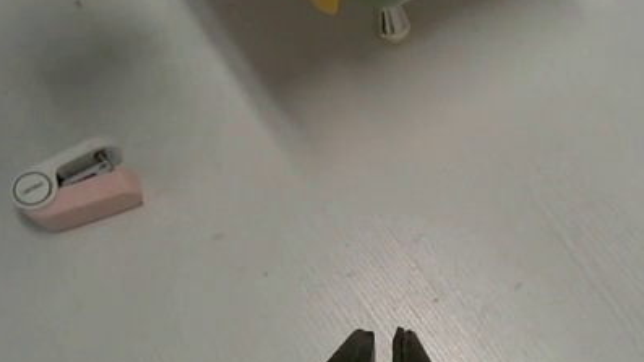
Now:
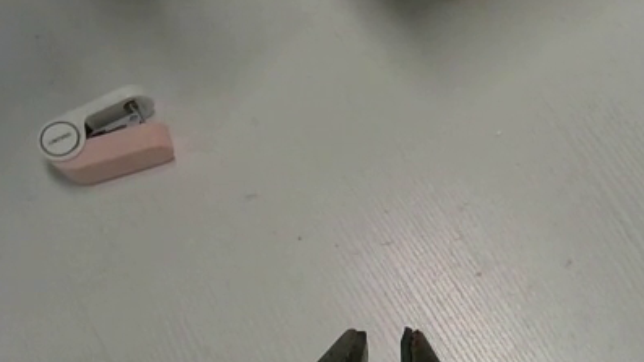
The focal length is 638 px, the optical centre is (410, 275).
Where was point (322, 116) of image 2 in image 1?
[282, 159]
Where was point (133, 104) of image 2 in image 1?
[102, 154]
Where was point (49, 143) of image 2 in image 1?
[22, 193]
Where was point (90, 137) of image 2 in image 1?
[61, 186]
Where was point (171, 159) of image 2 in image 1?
[139, 204]
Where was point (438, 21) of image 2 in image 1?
[388, 69]
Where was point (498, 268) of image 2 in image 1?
[453, 294]
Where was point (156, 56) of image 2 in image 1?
[123, 108]
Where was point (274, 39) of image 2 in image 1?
[235, 89]
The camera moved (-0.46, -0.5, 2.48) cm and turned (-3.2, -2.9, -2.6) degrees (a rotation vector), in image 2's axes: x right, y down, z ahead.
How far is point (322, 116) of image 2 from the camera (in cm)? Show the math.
Match in image 1: (282, 159)
Lens distortion: small
Corrected for the turn = (282, 159) rotated by (3.2, 2.9, 2.6) degrees = (320, 118)
Parallax in x = 320 - 322 = -2 px, too small to triangulate
Depth ≈ 38.5 cm
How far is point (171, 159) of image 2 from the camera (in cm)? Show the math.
Match in image 1: (139, 204)
Lens distortion: small
Corrected for the turn = (139, 204) rotated by (3.2, 2.9, 2.6) degrees = (179, 158)
Parallax in x = 179 - 171 = 8 px, too small to triangulate
Depth ≈ 36.9 cm
